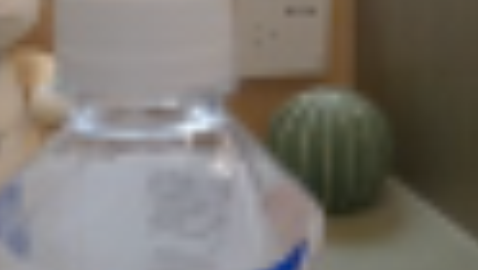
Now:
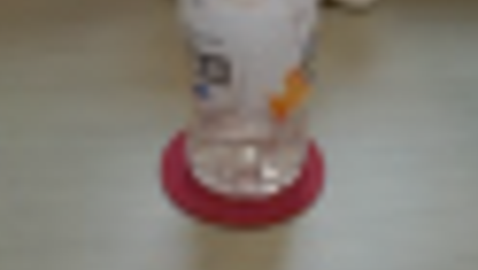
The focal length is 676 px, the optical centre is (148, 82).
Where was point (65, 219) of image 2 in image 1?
out of view
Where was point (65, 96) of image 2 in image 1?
out of view
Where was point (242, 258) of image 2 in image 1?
out of view
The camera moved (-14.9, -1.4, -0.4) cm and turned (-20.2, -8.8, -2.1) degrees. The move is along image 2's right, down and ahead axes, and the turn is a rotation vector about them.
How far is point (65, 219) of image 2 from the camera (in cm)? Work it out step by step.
Same point in image 1: out of view, so can't triangulate
Depth ≈ 34.3 cm
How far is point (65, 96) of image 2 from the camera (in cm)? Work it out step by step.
Same point in image 1: out of view, so can't triangulate
Depth ≈ 43.7 cm
